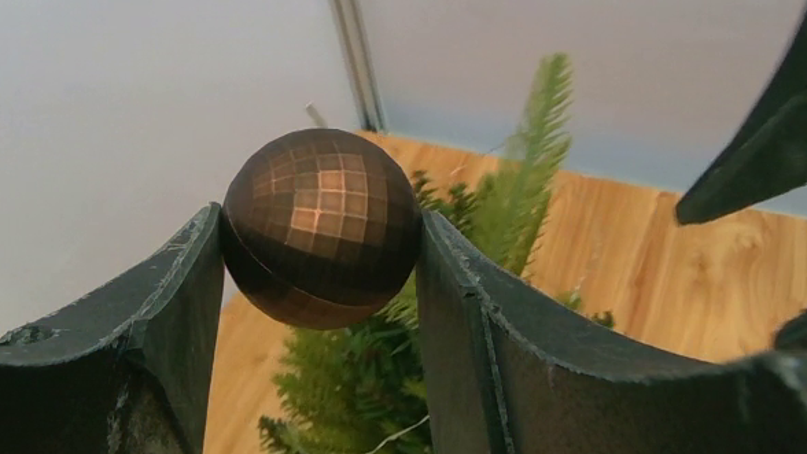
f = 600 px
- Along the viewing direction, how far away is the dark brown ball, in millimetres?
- about 123 mm
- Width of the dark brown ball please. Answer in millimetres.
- about 44 mm
